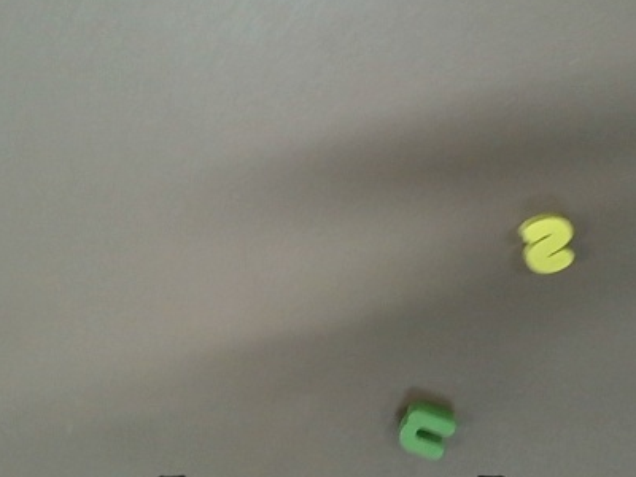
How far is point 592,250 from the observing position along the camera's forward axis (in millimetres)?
260

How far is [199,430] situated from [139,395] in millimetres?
34

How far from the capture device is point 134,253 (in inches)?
11.00

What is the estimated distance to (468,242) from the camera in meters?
0.264

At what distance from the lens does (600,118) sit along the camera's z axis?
0.243 meters

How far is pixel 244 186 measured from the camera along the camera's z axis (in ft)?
0.870

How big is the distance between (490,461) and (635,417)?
0.074 m

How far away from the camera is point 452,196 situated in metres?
0.258

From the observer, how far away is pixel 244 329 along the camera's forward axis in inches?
11.28

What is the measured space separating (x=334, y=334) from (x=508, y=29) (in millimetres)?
149

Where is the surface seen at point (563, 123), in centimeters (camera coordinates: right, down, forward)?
(10.0, -4.7, 24.5)

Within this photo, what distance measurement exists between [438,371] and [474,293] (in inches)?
1.68

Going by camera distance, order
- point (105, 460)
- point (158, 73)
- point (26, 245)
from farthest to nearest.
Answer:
1. point (105, 460)
2. point (26, 245)
3. point (158, 73)

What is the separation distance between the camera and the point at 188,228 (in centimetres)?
27.3

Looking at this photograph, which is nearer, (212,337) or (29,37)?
(29,37)

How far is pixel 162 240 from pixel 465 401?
0.159 meters

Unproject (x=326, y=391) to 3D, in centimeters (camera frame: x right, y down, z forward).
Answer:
(0.4, 7.4, 29.3)

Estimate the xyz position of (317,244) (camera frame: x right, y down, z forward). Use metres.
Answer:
(0.000, 0.003, 0.270)

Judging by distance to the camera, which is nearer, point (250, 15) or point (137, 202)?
point (250, 15)

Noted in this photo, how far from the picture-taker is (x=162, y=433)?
308 millimetres

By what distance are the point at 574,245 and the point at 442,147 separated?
0.240 ft

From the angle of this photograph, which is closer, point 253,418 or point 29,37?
point 29,37

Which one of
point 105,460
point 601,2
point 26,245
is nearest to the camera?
point 601,2
